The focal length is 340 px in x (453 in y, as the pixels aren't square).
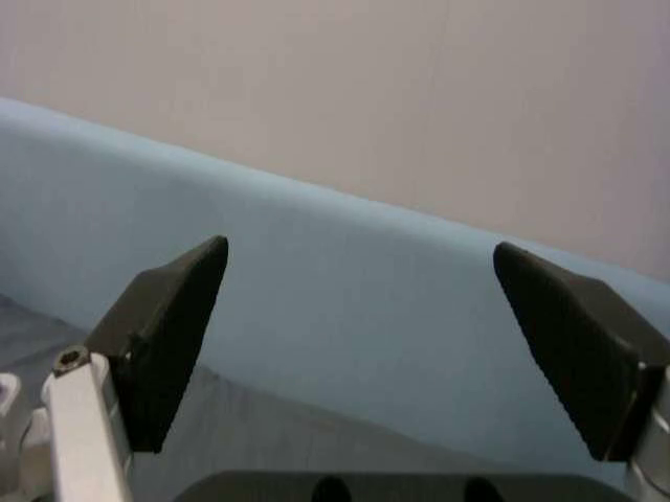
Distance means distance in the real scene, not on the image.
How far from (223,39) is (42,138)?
258 mm

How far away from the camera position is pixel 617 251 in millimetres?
484

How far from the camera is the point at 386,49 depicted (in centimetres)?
47.6

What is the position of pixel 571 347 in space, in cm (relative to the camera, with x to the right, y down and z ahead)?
(6.5, 1.9, 9.1)

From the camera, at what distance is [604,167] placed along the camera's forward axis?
1.540ft

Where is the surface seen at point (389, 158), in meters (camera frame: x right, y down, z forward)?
(0.085, -0.104, 0.496)

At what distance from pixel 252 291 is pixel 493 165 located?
1.187 ft

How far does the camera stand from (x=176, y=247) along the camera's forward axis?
17.36 inches

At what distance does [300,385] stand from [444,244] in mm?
238

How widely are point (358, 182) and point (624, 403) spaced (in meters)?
0.443

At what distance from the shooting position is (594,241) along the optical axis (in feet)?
1.591

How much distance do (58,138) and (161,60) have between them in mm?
162

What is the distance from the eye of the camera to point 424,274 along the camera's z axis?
41.5 cm

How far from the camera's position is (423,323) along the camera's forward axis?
42.9 cm

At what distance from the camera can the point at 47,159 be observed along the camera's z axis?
17.31 inches

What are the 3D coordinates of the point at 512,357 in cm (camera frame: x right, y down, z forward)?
(22.9, 9.9, 42.7)

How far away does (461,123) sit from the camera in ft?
1.574

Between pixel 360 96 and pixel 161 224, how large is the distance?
0.301 meters
